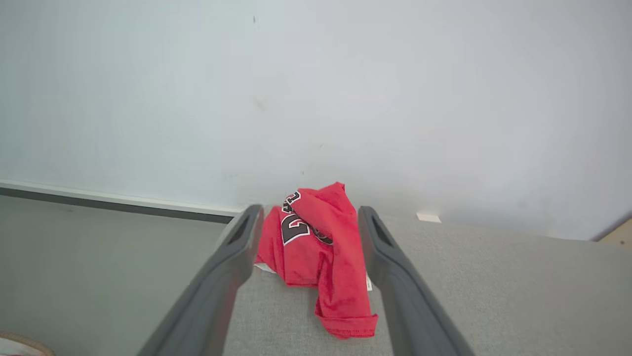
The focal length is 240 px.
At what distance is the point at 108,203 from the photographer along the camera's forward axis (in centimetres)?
76.7

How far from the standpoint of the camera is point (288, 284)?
332 mm

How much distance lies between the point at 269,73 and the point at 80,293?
71.1 centimetres

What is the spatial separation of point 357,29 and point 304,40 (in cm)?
9.7

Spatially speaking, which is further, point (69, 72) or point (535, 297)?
point (69, 72)

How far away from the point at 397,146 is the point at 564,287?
40.9 cm

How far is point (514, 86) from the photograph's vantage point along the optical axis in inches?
18.31

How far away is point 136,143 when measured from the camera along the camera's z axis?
61.4cm

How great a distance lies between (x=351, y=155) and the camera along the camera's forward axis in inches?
23.65

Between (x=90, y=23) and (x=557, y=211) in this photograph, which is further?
(x=557, y=211)

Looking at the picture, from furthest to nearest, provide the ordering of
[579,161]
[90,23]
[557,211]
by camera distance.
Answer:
[557,211]
[579,161]
[90,23]

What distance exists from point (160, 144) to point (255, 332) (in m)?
0.540

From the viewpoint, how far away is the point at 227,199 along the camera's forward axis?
0.729 m

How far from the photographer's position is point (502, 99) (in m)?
0.484

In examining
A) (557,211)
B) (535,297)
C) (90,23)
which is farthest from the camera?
(557,211)

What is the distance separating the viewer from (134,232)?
2.415 ft

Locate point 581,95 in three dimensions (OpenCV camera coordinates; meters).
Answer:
(0.542, -0.206, 0.463)

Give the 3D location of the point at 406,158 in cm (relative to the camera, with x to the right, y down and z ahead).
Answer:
(22.3, -9.3, 59.6)

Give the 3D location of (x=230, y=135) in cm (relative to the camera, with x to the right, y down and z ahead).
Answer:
(-20.7, -14.9, 58.4)

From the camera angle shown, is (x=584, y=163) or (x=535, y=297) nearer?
(x=535, y=297)

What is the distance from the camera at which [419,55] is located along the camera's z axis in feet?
1.459

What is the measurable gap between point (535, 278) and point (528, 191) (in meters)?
0.325

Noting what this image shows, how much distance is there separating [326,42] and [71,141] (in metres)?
0.711
